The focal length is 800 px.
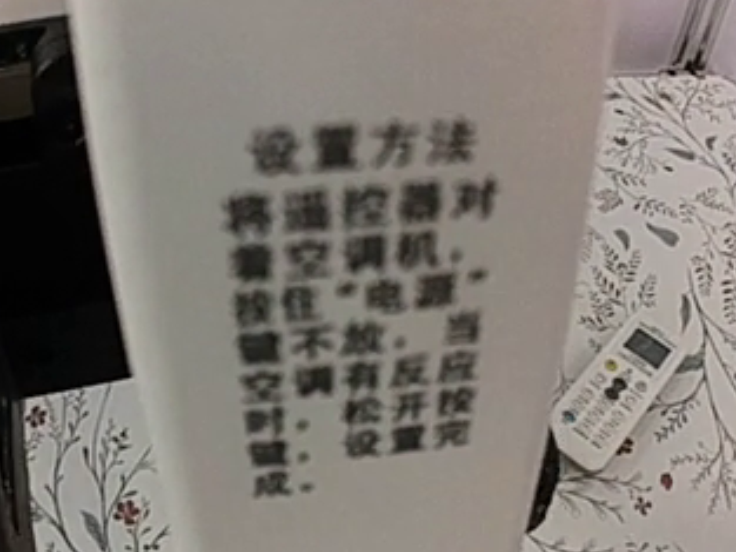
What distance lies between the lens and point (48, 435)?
469mm

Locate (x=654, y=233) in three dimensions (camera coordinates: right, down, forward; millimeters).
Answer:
(235, -34, 629)

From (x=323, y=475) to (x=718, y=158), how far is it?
0.741 m

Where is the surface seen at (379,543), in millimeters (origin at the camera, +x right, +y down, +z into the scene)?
(1, 20, 57)

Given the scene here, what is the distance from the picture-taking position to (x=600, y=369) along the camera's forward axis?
0.508 meters

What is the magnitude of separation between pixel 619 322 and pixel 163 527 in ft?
1.132

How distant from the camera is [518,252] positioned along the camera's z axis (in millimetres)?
47

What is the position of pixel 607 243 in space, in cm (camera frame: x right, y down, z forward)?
(19.0, -2.6, 61.8)

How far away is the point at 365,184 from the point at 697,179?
0.708 metres

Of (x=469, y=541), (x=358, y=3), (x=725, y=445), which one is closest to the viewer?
(x=358, y=3)

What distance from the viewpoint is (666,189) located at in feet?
2.191

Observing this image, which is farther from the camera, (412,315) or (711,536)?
(711,536)

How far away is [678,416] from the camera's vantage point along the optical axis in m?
0.514

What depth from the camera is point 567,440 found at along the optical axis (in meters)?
0.474

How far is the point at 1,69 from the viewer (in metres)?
0.125

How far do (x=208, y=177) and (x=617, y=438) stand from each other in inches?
18.81

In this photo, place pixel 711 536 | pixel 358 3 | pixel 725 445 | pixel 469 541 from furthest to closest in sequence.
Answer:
pixel 725 445
pixel 711 536
pixel 469 541
pixel 358 3

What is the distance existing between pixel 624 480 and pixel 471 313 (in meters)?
0.478

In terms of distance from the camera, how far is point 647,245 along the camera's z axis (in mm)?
619

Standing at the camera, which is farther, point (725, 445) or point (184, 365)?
point (725, 445)

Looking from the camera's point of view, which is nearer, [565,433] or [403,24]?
[403,24]

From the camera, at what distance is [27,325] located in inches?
5.34
